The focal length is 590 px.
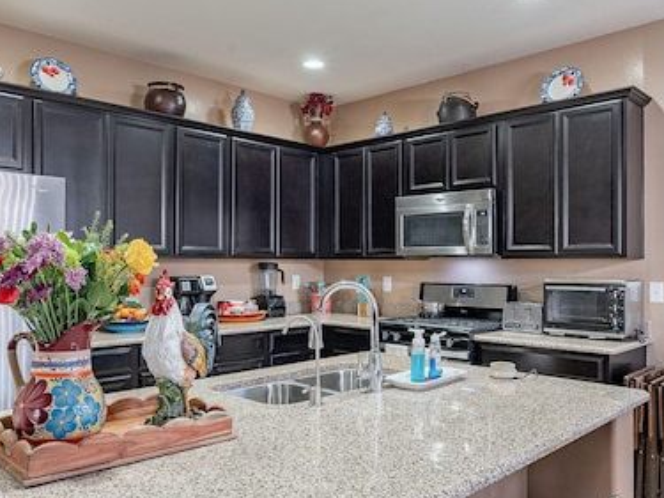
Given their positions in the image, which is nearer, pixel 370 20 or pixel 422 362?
pixel 422 362

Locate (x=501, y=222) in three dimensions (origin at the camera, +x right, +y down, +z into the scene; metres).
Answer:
(1.13, -0.17, 3.91)

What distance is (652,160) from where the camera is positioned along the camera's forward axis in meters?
3.51

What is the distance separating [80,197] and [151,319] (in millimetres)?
2357

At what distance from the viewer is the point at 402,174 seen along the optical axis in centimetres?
443

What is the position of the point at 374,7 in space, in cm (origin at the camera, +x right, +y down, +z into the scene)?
(24, -135, 332)

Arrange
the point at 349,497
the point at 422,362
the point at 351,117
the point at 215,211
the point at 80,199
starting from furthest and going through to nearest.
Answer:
1. the point at 351,117
2. the point at 215,211
3. the point at 80,199
4. the point at 422,362
5. the point at 349,497

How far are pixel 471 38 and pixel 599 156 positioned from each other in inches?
42.9

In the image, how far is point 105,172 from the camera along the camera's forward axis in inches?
142

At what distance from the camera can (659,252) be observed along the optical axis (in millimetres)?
3474

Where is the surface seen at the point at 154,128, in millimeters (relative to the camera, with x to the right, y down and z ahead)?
(-1168, -791, 3859)

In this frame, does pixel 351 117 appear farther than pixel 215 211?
Yes

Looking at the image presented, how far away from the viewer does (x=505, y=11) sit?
3.35 meters

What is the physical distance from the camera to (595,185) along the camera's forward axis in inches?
136

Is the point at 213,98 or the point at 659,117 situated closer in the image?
the point at 659,117

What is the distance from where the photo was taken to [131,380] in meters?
3.30

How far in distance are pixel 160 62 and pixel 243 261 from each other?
1618 millimetres

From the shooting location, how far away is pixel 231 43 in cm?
384

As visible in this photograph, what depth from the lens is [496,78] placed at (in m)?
4.23

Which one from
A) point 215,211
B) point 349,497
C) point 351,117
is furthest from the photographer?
point 351,117

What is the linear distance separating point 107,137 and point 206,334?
222cm

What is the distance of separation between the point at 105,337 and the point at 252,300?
1.51m

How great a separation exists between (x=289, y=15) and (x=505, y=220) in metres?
1.88
